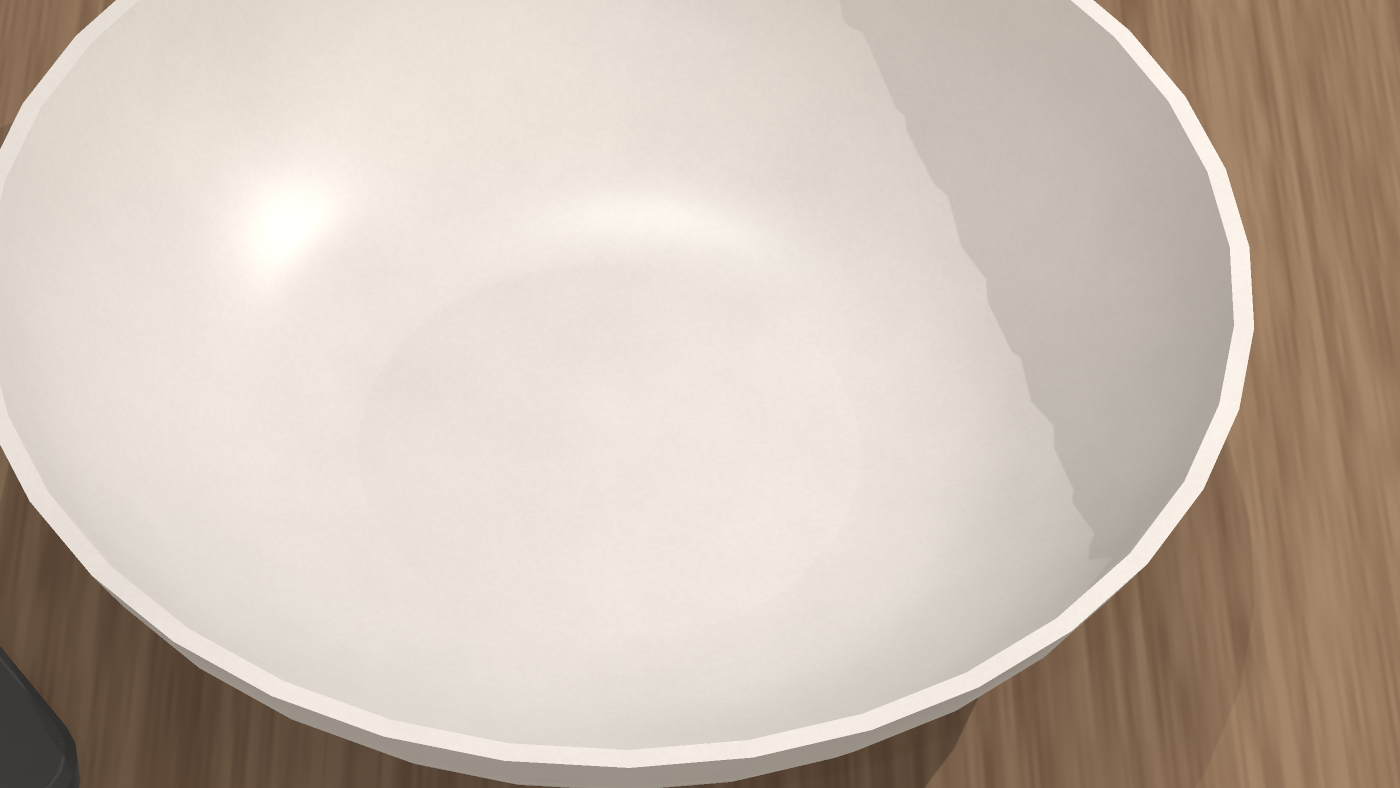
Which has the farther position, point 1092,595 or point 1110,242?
point 1110,242

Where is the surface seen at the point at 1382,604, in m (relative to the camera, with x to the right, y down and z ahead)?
(0.106, 0.033, 0.620)

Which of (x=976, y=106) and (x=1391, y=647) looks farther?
(x=976, y=106)

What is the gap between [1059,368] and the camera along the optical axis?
2.061 ft

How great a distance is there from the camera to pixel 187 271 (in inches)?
25.05

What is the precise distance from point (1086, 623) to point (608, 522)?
0.08 metres

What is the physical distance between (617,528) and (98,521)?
8.4 cm

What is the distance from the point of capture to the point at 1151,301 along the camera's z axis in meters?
0.62

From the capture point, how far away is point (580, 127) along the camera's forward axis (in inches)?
26.34

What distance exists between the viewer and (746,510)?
62.4cm

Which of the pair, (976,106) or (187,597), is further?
(976,106)

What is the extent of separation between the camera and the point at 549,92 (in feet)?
2.19

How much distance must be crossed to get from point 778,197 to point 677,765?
153mm

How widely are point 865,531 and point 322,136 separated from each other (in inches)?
4.52

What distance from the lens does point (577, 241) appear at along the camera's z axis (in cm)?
66.1

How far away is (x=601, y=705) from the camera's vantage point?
595 millimetres

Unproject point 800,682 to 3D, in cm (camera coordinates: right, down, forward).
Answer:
(1.5, 4.3, 59.5)
